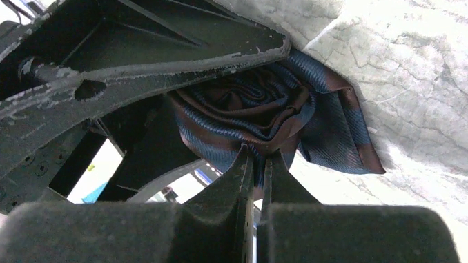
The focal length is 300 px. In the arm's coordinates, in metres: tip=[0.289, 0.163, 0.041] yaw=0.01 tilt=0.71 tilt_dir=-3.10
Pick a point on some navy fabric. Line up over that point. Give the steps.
Navy fabric: at (282, 106)
Spot straight below the gripper: (305, 110)
Error right in the image: about 0.001 m
Error up in the image: about 0.025 m
Image right, in the arm's axes = (cos(yaw), sin(yaw)) = (cos(0.01), sin(0.01)) = (1.000, 0.010)
Image up, in the arm's axes = (-sin(yaw), cos(yaw)) = (-0.010, 1.000)
Move = error right * image right + error up * image up = 0.001 * (1.000, 0.010) + 0.025 * (-0.010, 1.000) = (0.001, 0.025) m
Target = tip + move = (0.289, 0.163) + (0.001, 0.025) = (0.290, 0.188) m
Length of the move = sqrt(0.001^2 + 0.025^2) = 0.025 m
Lined up before the move (within 0.02 m)? 0.025 >= 0.02, so no
